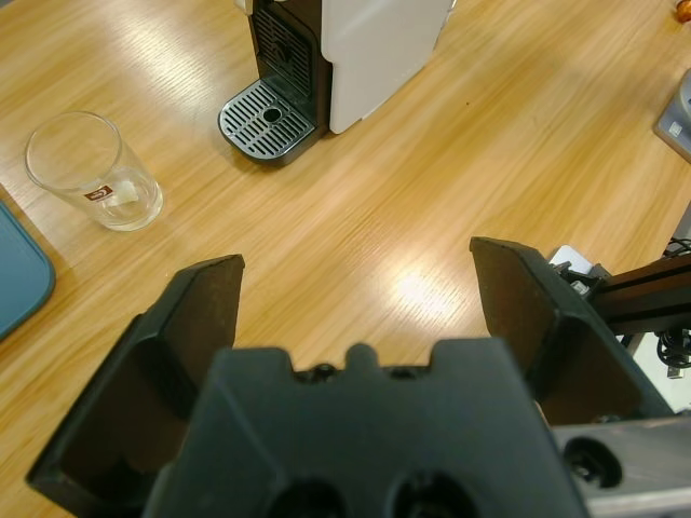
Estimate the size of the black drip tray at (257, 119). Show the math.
True size ≈ 8.2 cm
Opposite edges: (232, 98), (289, 149)
Size in pixels = √((289 - 232)² + (149 - 98)²) = 76 px
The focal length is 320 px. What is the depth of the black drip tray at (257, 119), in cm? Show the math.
Depth = focal length · true size / size in pixels = 320 · 8.2 / 76 = 34.5 cm
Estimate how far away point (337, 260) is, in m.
0.333
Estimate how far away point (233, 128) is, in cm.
32.6
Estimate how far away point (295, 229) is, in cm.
33.5
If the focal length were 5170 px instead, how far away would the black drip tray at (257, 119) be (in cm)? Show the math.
Depth = focal length · true size / size in pixels = 5170 · 8.2 / 76 = 557.8 cm
